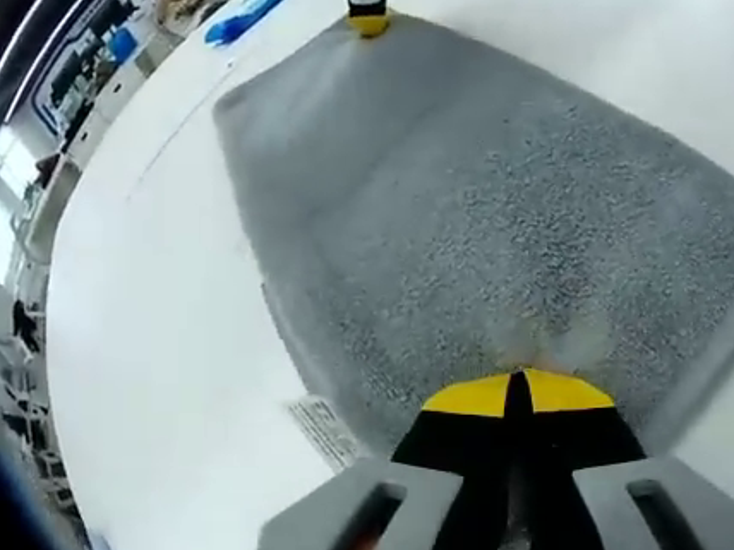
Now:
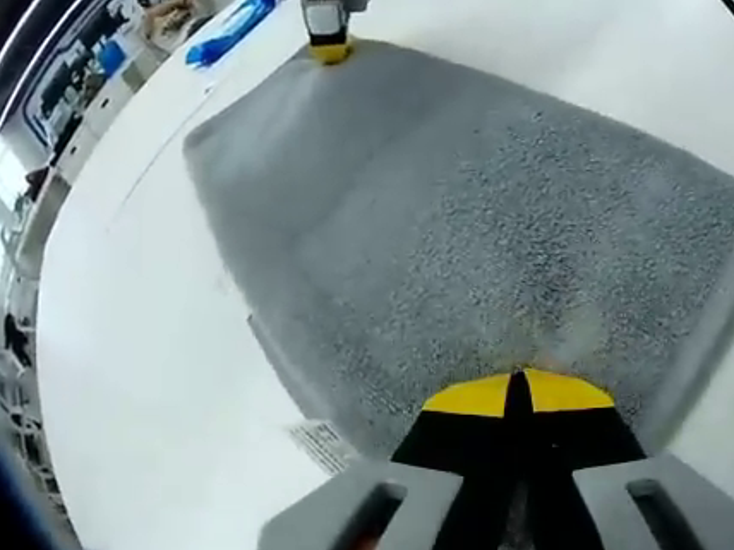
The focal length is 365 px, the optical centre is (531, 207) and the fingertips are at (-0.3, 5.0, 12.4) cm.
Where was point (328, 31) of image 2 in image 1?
[368, 1]
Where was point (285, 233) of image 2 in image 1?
[305, 208]
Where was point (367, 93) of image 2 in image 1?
[401, 70]
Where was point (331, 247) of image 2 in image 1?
[349, 226]
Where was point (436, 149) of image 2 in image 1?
[463, 135]
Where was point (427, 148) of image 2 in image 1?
[454, 133]
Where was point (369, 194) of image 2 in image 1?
[392, 175]
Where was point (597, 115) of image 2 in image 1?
[631, 117]
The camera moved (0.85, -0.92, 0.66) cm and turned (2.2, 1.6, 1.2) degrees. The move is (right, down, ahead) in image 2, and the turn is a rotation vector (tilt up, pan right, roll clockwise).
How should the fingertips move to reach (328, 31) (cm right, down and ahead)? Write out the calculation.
Same point in image 1: (368, 1)
Lens distortion: too large to triangulate
Estimated depth ≈ 18.9 cm
Right of the camera ≈ -13.1 cm
Down from the camera ≈ -11.4 cm
Offset = (right, down, depth) - fingertips = (-13.1, -11.4, 18.9) - (-0.3, 5.0, 12.4) = (-12.8, -16.4, 6.5) cm
Would the fingertips close on that exact spot? no
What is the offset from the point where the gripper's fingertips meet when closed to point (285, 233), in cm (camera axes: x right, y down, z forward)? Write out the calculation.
Same point in image 1: (305, 208)
Lens distortion: too large to triangulate
Estimated depth ≈ 15.0 cm
Right of the camera ≈ -12.1 cm
Down from the camera ≈ 1.3 cm
Offset = (right, down, depth) - fingertips = (-12.1, 1.3, 15.0) - (-0.3, 5.0, 12.4) = (-11.8, -3.7, 2.6) cm
Would the fingertips close on that exact spot? no
